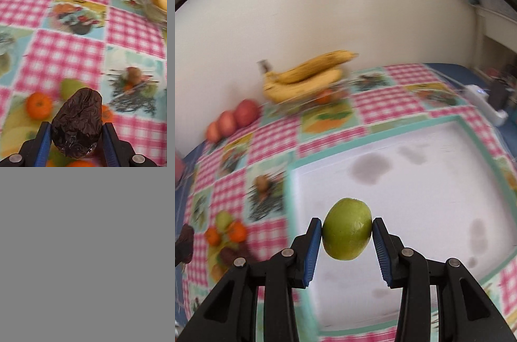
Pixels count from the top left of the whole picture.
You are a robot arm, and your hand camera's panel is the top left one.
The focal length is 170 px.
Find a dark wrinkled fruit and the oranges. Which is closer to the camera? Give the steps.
Dark wrinkled fruit: at (76, 122), depth: about 11.4 cm
Oranges: at (39, 105), depth: about 19.9 cm
Comparison: 11.4 < 19.9
Closer to the camera: dark wrinkled fruit
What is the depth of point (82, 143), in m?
0.111
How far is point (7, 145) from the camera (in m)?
0.195
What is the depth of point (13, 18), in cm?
29.3
